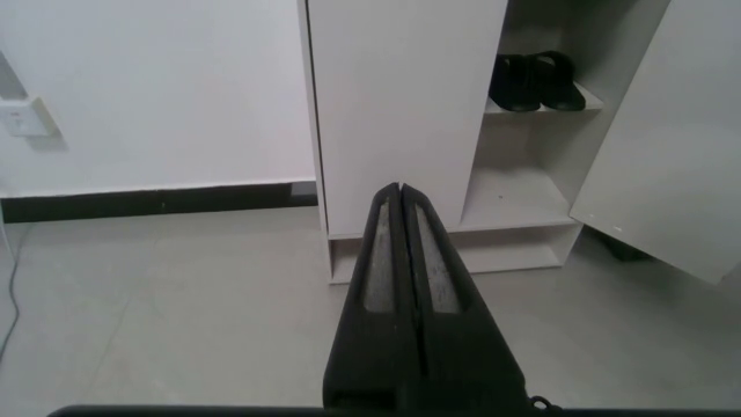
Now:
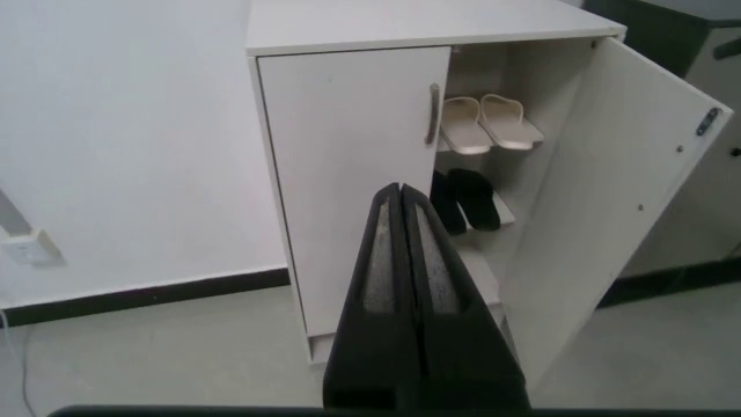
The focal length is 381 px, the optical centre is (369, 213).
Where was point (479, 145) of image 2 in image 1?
out of view
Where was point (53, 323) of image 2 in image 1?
[54, 225]
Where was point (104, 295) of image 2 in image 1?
[108, 195]
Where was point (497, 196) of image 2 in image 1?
[581, 84]
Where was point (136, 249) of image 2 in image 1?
[143, 136]
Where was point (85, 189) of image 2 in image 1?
[85, 43]
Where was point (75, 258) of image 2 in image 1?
[76, 142]
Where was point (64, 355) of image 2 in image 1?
[58, 255]
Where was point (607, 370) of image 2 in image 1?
[716, 328]
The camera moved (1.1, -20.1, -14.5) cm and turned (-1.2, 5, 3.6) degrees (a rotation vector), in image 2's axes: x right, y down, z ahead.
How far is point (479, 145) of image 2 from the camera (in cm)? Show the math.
In image 1: out of view, so can't triangulate
Depth by eye ≈ 55.5 cm
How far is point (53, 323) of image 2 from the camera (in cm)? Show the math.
In image 1: (54, 225)
Lens distortion: small
Without the rotation = (54, 225) rotated by (1.2, -5, -3.6) degrees = (-5, 240)
Disparity in y = 240 - 323 = -83 px
Pixels from centre = 240 - 213 = 27 px
Depth = (focal length · move down - pixels from centre · move ahead) / disparity = (381 · (-20.1) - 27 · (-14.5)) / (-83) = (-7658.1 - (-391.5)) / (-83) = -7266.6 / (-83) = 87.5 cm
